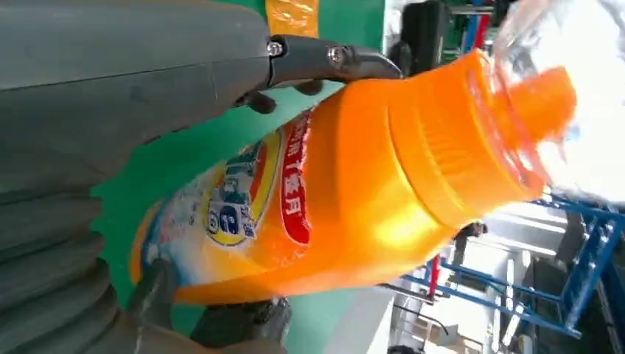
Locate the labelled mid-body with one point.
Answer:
(250, 200)

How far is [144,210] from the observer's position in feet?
0.97

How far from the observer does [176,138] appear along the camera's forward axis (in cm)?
31.8

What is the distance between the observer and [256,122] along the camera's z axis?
1.395ft

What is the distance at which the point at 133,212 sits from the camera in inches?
11.22
